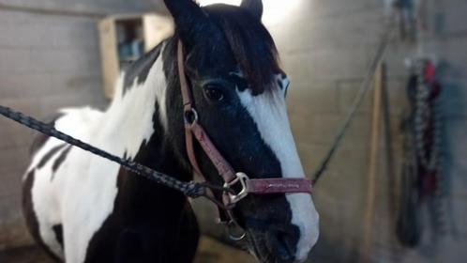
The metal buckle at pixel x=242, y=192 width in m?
roughly 0.05 metres
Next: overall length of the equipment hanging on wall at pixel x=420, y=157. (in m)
roughly 0.72 metres
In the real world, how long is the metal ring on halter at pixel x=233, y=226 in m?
roughly 0.07 metres
